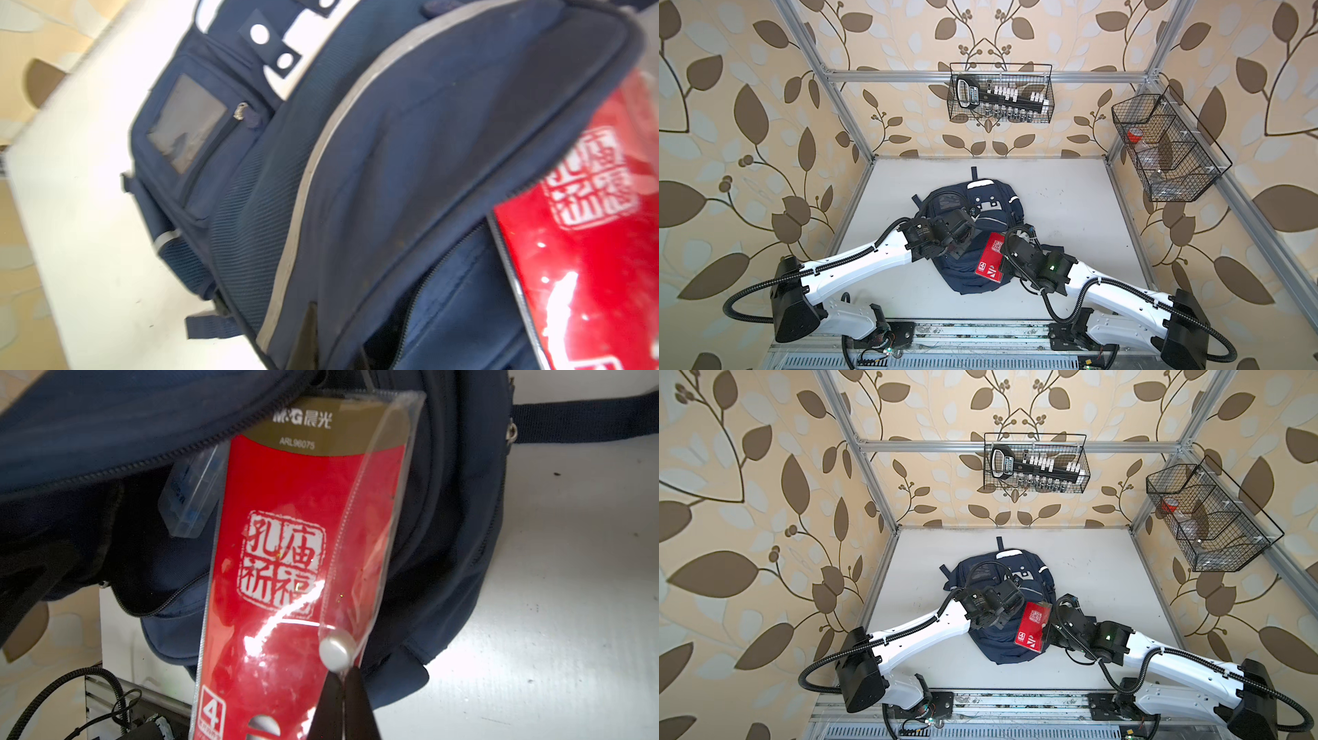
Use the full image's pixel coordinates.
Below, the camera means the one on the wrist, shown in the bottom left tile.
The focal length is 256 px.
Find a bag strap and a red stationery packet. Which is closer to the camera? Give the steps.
Bag strap: at (603, 417), depth ≈ 14.9 cm
Red stationery packet: at (286, 568), depth ≈ 11.2 cm
Compare the depths: 11.2 < 14.9
Closer to the camera: red stationery packet
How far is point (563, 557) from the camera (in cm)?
15.8
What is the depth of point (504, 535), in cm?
17.3
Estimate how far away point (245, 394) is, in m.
0.10
